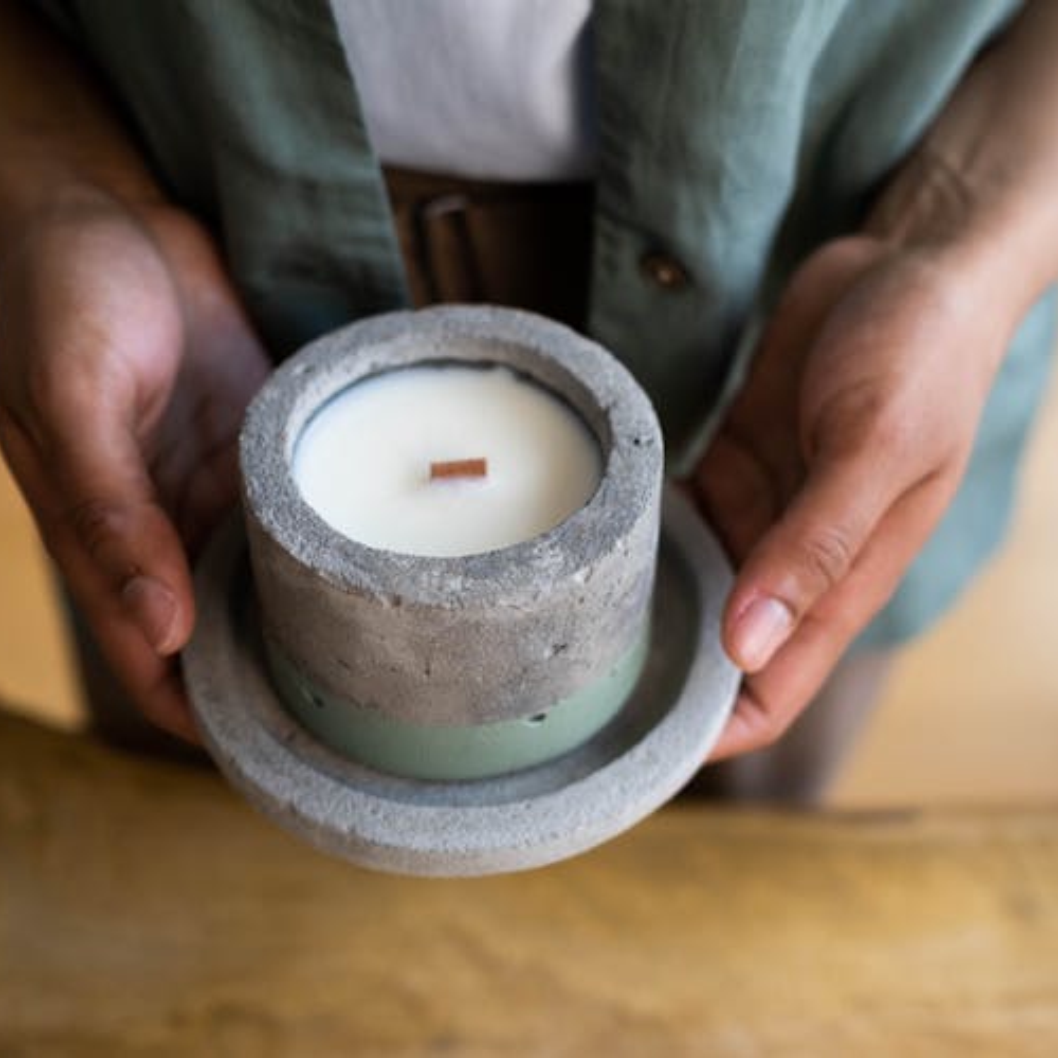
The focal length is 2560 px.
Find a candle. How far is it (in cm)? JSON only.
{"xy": [453, 540], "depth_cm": 62.3}
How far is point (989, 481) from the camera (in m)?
0.793
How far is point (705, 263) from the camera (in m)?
0.668
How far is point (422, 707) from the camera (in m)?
0.623
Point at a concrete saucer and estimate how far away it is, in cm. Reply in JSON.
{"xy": [470, 807], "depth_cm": 63.0}
